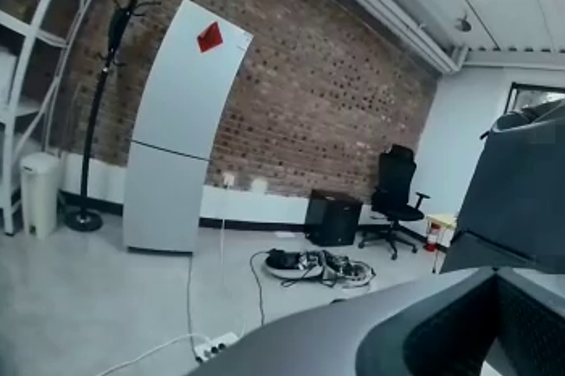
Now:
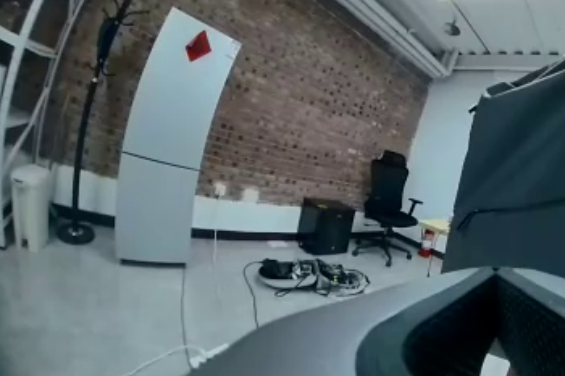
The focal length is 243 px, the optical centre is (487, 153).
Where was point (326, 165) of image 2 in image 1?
[335, 157]
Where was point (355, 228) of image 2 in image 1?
[362, 220]
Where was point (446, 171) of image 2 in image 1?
[453, 167]
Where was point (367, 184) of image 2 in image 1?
[374, 177]
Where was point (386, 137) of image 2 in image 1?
[395, 131]
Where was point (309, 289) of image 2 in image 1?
[315, 280]
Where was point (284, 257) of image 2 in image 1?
[291, 247]
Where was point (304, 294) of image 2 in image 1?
[310, 285]
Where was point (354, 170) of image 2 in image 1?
[362, 163]
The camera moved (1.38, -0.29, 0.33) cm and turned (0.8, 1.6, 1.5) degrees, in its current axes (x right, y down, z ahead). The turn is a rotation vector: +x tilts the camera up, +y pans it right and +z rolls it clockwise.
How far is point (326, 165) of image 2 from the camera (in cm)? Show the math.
Same point in image 1: (335, 157)
Lens distortion: too large to triangulate
Depth ≈ 242.5 cm
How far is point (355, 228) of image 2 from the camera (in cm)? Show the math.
Same point in image 1: (362, 220)
Lens distortion: too large to triangulate
Depth ≈ 265.9 cm
